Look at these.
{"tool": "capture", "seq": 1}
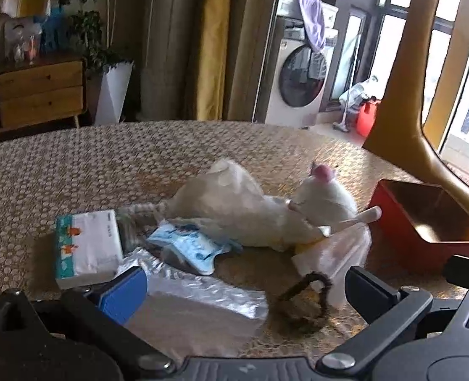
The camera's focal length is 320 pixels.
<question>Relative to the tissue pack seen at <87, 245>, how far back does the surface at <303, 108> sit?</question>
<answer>Approximately 1821 millimeters.</answer>
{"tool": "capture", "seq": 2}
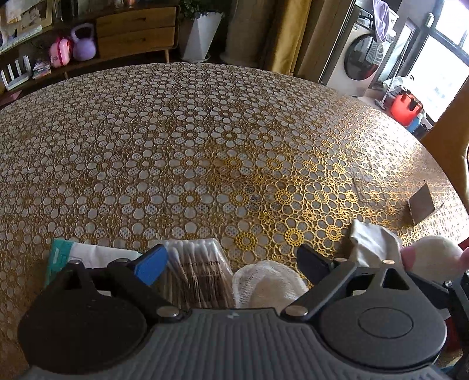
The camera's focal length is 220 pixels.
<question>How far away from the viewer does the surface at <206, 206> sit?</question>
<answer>Approximately 201 millimeters.</answer>
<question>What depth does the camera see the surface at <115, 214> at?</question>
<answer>Approximately 179 millimeters.</answer>
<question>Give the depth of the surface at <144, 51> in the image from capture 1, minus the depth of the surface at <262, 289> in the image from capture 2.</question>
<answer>1500 millimeters.</answer>
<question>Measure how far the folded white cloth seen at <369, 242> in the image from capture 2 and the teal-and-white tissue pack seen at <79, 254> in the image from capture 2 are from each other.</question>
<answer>Approximately 267 millimeters.</answer>
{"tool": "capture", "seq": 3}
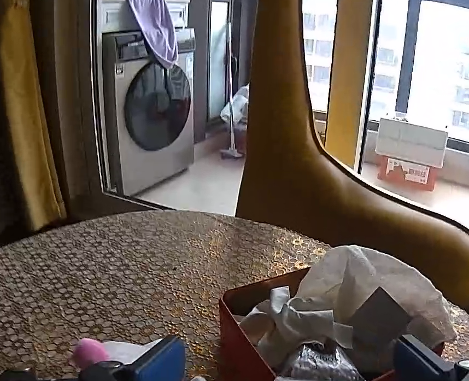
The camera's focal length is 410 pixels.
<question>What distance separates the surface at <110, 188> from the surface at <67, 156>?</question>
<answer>Approximately 325 millimeters.</answer>
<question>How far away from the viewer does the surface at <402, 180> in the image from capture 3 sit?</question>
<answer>Approximately 2147 millimeters.</answer>
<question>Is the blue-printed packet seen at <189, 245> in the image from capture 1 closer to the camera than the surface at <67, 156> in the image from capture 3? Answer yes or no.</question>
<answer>Yes.</answer>
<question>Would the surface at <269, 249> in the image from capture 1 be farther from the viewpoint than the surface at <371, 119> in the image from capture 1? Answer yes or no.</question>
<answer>No.</answer>
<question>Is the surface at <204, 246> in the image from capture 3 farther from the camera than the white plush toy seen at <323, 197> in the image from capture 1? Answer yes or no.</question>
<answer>Yes.</answer>
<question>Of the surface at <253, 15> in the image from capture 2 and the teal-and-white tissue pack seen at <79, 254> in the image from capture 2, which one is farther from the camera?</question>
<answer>The surface at <253, 15> in the image from capture 2.</answer>
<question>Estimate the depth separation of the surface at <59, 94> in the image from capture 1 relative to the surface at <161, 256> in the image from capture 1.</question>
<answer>Approximately 1069 millimeters.</answer>
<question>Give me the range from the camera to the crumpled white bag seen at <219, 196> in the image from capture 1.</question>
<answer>Approximately 423 millimeters.</answer>
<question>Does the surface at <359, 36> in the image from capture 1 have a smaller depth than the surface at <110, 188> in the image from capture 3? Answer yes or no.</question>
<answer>No.</answer>
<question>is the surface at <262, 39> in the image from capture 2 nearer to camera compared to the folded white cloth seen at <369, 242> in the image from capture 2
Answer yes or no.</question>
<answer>No.</answer>
